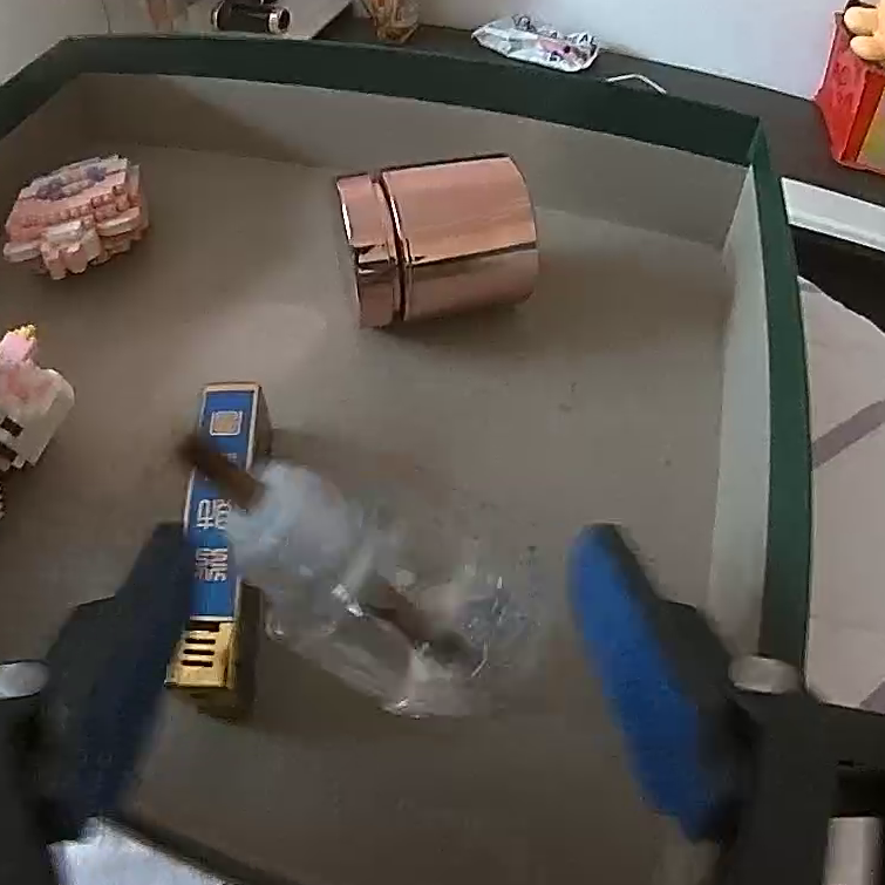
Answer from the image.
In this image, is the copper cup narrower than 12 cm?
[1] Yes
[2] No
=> [1] Yes
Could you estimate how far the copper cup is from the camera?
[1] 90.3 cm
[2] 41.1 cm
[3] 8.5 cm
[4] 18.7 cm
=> [4] 18.7 cm
